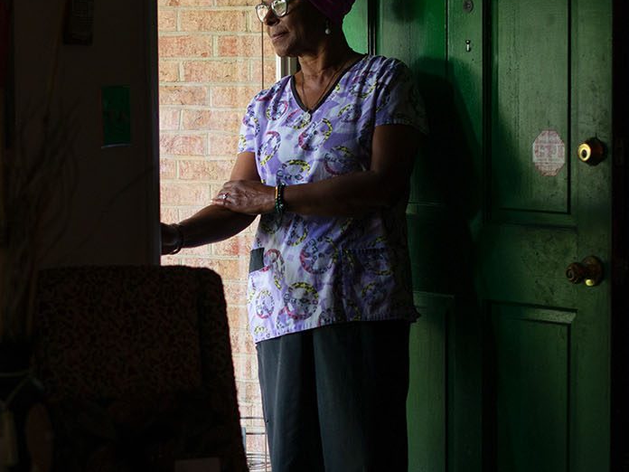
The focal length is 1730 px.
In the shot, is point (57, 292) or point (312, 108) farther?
point (312, 108)

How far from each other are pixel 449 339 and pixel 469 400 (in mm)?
159

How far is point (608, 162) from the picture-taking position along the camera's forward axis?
4024mm

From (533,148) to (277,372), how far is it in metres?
0.81

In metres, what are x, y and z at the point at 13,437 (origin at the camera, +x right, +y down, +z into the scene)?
(-0.49, 0.32, 2.76)

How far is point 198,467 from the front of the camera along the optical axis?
334cm

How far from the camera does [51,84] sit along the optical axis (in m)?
3.15

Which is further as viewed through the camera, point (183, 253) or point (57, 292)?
point (183, 253)

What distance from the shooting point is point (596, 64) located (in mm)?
4037

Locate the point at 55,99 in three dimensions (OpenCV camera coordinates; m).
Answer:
(-0.54, -0.29, 3.63)

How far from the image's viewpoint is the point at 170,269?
3.44 metres

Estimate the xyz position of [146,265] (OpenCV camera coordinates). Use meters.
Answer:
(-0.36, 0.06, 3.74)

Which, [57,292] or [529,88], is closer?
[57,292]

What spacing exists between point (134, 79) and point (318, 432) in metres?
0.96

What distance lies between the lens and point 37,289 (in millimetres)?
3289

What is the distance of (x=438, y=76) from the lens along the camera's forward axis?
434cm

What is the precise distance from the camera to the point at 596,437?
408cm

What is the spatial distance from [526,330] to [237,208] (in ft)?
2.49

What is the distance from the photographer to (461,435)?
14.2ft

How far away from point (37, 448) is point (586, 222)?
5.65ft

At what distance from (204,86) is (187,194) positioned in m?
0.29
